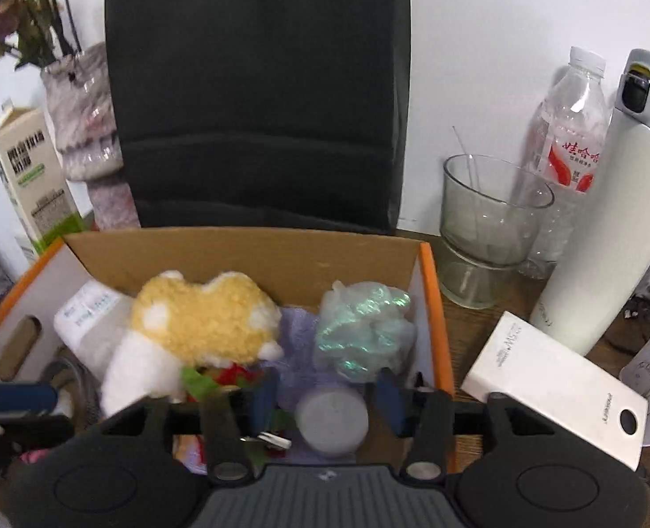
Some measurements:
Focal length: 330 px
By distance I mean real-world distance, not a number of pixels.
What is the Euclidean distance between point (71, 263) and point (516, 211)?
around 0.371 metres
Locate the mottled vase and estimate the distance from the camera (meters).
(85, 110), 0.237 metres
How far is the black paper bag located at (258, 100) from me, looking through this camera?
around 0.201 metres
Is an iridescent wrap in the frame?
yep
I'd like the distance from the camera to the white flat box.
around 0.163 metres
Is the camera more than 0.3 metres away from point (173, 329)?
nope
